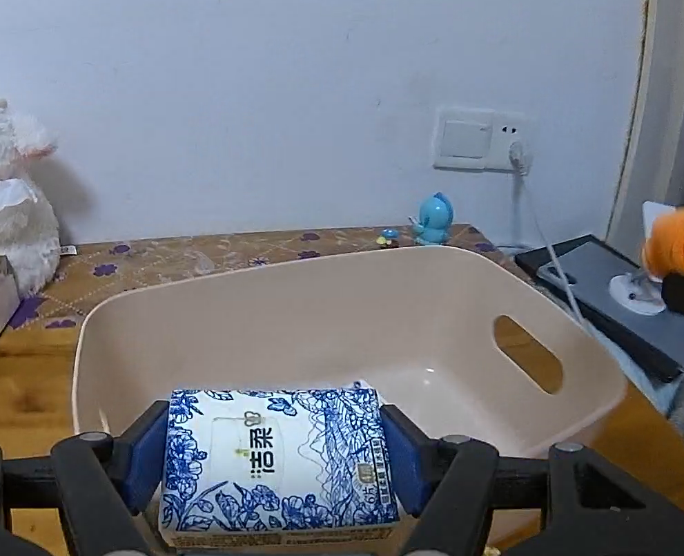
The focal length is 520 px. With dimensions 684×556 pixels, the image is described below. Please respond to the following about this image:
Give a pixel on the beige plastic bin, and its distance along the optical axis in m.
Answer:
(346, 310), 0.387 m

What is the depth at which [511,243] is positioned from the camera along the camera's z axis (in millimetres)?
813

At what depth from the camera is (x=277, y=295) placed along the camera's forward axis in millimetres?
357

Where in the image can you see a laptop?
(612, 308)

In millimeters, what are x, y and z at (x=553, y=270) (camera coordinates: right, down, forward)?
(315, -12, 718)

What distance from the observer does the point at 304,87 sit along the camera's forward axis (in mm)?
606

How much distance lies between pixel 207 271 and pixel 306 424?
47.1cm

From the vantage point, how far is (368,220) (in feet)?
2.373

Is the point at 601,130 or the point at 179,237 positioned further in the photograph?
the point at 601,130

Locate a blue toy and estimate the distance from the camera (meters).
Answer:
(433,220), 0.657 meters

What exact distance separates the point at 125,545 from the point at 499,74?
2.412 feet

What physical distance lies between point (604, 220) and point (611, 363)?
684 mm

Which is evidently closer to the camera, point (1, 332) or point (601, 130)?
point (1, 332)

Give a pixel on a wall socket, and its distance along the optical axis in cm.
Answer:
[484, 139], 70.6 cm

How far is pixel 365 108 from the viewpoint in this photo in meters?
0.642

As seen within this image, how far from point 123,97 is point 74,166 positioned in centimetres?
10.9

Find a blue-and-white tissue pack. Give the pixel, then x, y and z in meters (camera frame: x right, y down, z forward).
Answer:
(277, 465), at (-0.015, 0.046, 0.121)

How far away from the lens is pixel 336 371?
407 mm

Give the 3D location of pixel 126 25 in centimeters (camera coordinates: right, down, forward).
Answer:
(-24.0, -29.5, 50.6)

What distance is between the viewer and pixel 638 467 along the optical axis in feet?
1.160

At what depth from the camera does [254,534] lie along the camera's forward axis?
110 millimetres

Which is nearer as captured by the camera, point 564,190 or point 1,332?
point 1,332
